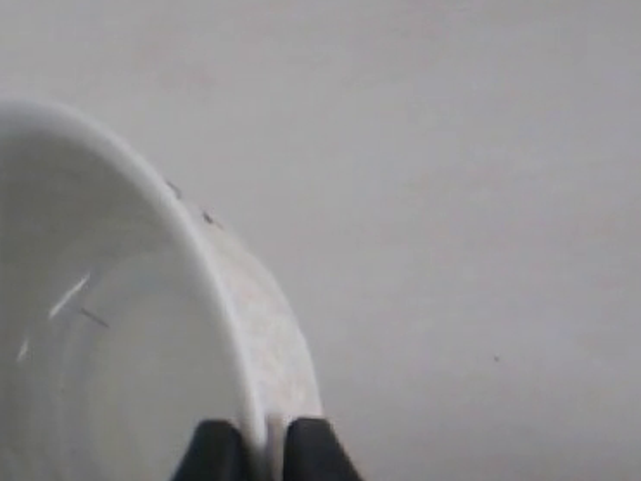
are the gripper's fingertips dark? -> yes, they look black
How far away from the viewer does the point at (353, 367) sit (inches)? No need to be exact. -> ~14 inches.
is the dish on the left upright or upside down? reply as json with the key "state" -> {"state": "upright"}
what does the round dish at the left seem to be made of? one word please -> ceramic
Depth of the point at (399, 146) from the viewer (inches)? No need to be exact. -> ~15 inches.
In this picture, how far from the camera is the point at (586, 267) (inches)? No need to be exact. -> ~13 inches.
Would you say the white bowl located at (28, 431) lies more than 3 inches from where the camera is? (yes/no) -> Yes.
